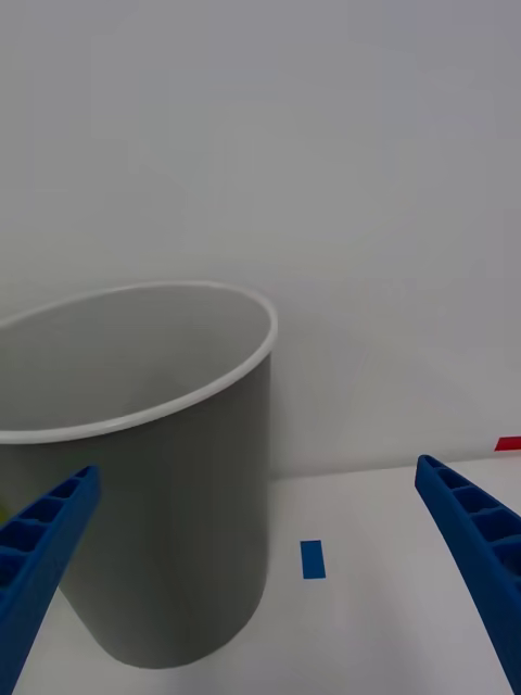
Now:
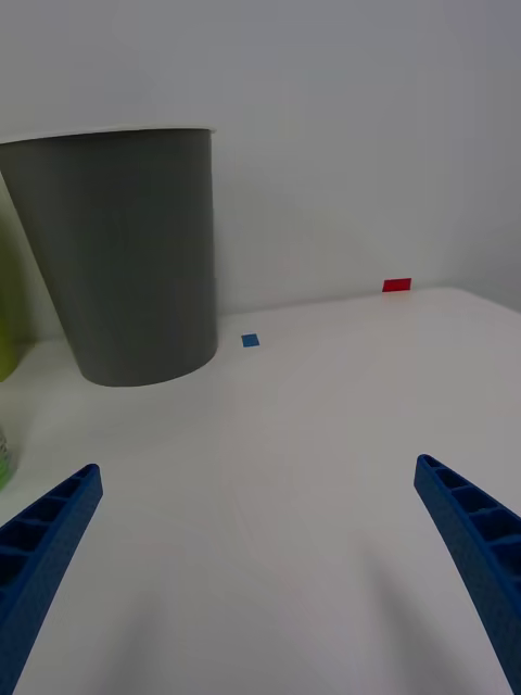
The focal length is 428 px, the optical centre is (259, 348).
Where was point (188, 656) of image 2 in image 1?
out of view
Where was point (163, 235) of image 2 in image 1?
[187, 527]
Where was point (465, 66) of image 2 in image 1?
out of view
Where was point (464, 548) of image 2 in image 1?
on the gripper
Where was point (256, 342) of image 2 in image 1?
[321, 570]
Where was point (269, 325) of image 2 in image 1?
[339, 520]
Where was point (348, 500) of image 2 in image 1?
out of view
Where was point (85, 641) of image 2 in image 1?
out of view
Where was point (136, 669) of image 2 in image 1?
out of view
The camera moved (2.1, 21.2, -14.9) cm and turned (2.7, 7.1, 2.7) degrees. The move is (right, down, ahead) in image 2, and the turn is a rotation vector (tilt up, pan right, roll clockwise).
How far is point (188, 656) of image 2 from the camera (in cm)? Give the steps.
Same point in image 1: out of view, so can't triangulate
Estimated depth: about 18.7 cm
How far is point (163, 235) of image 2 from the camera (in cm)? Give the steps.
Same point in image 1: (187, 527)
Lens distortion: small
With the camera's turn undone = (187, 527) rotated by (-2.7, -7.1, -2.7) degrees = (138, 561)
Shift in y = 561 - 235 = 326 px
Pixels from centre = 561 - 348 = 213 px
Depth = (focal length * move down - pixels from centre * move ahead) / shift = (428 * 21.2 - 213 * (-14.9)) / 326 = (9073.6 - (-3173.7)) / 326 = 12247.3 / 326 = 37.6 cm
